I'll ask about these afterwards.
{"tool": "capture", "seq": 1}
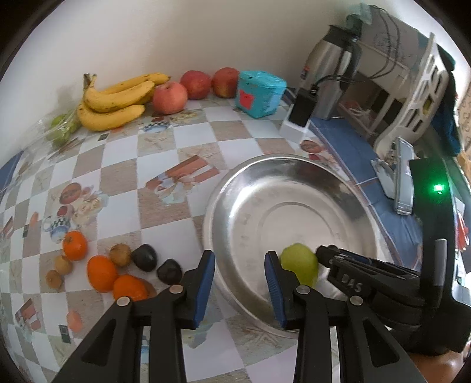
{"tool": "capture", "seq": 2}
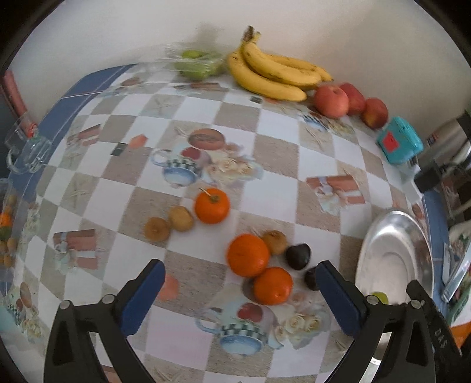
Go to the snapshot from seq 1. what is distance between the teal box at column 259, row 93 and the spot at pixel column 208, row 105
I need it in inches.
Around 4.7 inches.

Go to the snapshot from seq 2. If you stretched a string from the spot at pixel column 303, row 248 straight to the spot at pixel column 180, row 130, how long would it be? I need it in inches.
Around 8.9 inches.

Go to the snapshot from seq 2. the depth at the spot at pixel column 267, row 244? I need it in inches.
Around 6.7 inches.

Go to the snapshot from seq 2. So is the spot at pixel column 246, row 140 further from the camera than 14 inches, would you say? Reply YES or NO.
NO.

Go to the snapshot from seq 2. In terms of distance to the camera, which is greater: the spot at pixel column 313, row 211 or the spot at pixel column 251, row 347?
The spot at pixel column 313, row 211.

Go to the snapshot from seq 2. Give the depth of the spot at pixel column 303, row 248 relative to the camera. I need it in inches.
Around 6.7 inches.

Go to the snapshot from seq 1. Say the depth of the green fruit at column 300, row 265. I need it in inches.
Around 6.6 inches.

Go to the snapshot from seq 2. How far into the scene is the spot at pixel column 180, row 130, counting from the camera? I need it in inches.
Around 9.4 inches.

